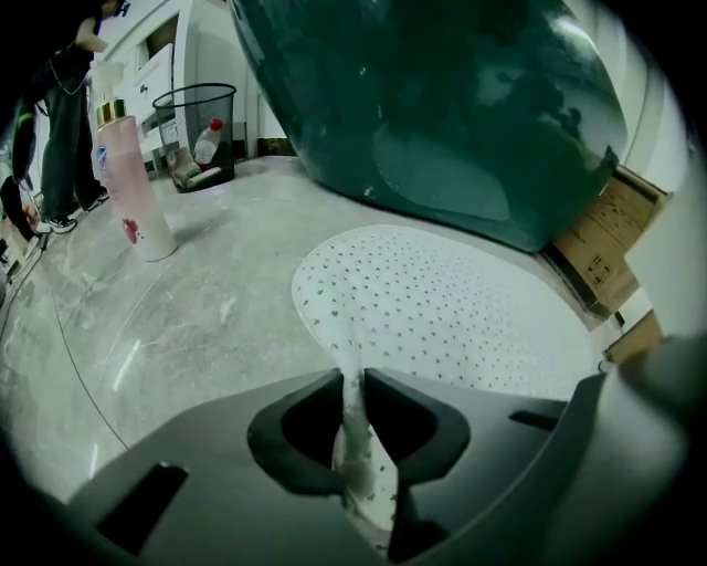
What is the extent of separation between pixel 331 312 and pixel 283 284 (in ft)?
0.24

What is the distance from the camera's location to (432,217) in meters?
0.32

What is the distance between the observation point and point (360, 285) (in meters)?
0.16

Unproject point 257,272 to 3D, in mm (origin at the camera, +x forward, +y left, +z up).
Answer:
(181, 114, 14)

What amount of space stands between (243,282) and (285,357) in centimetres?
10.1

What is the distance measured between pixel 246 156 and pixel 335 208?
802 millimetres

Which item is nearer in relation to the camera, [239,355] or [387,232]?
[239,355]

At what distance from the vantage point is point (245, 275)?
0.17 metres

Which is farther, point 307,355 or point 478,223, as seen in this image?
point 478,223

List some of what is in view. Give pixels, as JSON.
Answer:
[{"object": "mat", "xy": [453, 305]}, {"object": "person", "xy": [62, 121]}, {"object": "wire waste basket", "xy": [197, 133]}, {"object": "pink bottle", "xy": [135, 182]}, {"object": "tub", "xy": [442, 100]}]

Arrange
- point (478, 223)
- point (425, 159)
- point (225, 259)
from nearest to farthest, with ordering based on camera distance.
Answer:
point (225, 259) → point (425, 159) → point (478, 223)

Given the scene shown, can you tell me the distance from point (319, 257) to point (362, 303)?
7.4 centimetres

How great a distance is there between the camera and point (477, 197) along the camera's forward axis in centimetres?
26.9

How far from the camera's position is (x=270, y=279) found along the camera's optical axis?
17.8cm

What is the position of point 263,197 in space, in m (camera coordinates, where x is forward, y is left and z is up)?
(0.310, 0.196, 0.188)

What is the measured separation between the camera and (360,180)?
288 millimetres

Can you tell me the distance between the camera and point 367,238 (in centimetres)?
23.5

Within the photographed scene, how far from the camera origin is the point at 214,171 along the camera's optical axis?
33.4 cm
